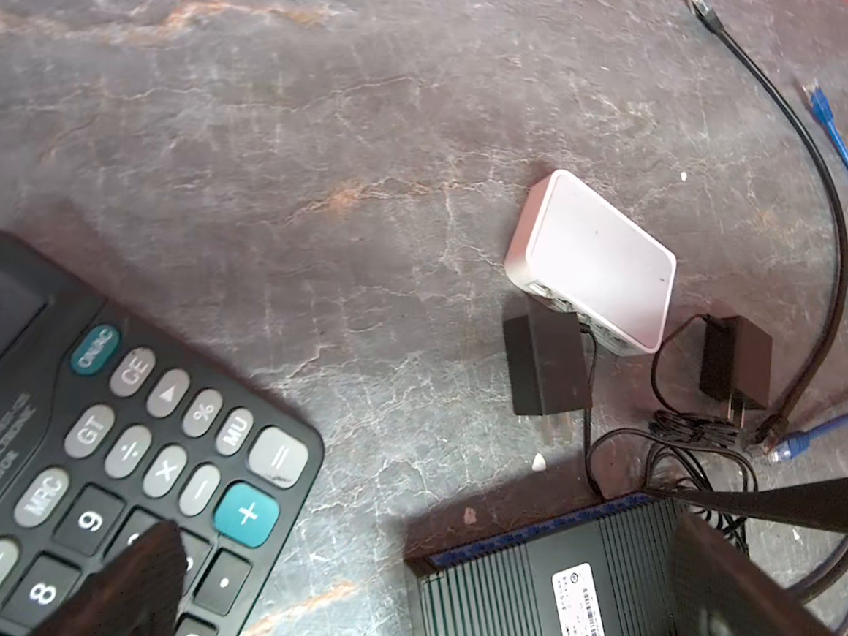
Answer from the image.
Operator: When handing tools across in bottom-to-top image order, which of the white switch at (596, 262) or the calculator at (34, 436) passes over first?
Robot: the calculator
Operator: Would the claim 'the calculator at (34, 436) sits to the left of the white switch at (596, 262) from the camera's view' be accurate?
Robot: yes
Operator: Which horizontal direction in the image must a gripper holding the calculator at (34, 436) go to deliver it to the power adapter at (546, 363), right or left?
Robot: right
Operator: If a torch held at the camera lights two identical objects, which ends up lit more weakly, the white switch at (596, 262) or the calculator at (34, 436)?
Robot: the white switch
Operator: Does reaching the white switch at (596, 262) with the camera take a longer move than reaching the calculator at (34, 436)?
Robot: yes
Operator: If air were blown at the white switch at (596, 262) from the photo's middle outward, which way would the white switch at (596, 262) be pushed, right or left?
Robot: right
